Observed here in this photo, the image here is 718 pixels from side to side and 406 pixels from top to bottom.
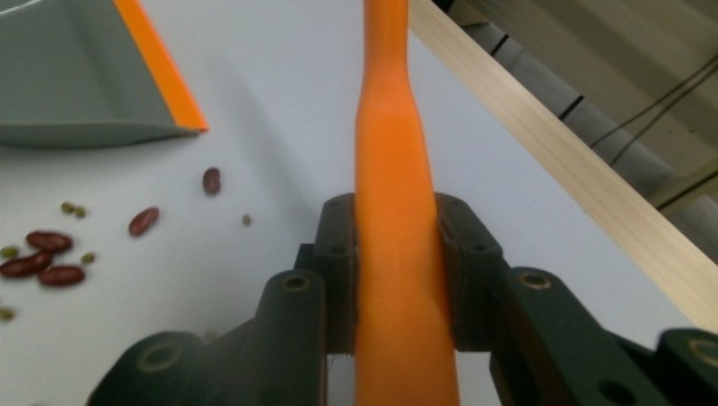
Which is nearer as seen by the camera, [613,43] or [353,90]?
[353,90]

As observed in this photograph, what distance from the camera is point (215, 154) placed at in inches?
7.77

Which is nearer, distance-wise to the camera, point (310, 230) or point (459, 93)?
point (310, 230)

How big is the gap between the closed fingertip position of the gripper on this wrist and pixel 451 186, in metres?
0.12

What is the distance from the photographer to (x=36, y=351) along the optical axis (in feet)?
0.42

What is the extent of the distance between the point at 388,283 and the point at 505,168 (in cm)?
19.7

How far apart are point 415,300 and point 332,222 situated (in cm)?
2.7

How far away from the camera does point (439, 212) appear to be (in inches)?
3.65

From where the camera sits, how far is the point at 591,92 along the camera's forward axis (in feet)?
3.72

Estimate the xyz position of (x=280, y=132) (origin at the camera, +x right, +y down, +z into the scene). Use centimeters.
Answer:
(-4.6, -4.1, 21.8)

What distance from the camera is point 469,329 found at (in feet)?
0.25

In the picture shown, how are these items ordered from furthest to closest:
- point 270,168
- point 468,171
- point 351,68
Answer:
1. point 351,68
2. point 468,171
3. point 270,168

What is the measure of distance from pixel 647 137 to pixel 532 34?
480 mm

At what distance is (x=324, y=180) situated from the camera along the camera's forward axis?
0.20 metres

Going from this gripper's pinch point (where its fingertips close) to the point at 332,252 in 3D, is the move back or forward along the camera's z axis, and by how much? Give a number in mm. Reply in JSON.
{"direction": "back", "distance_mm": 36}

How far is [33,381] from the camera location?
12.4cm

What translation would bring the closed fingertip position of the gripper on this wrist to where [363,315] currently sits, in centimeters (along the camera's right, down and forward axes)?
(-0.8, 1.7, -3.5)

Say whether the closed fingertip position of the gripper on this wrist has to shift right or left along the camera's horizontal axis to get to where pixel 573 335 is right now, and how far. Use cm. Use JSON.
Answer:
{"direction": "right", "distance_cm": 2.3}

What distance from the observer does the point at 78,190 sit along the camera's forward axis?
16.7 centimetres

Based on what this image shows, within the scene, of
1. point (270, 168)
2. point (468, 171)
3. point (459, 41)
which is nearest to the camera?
point (270, 168)

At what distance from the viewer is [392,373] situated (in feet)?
0.23

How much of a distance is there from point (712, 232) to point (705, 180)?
191 mm

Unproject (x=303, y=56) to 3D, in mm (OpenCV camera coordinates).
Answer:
(-39, -106, 267)

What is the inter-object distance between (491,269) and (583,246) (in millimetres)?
188

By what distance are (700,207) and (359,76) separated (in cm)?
130.7

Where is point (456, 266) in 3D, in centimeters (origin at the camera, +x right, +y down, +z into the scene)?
(2.0, 1.3, 7.6)

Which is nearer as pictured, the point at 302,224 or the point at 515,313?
the point at 515,313
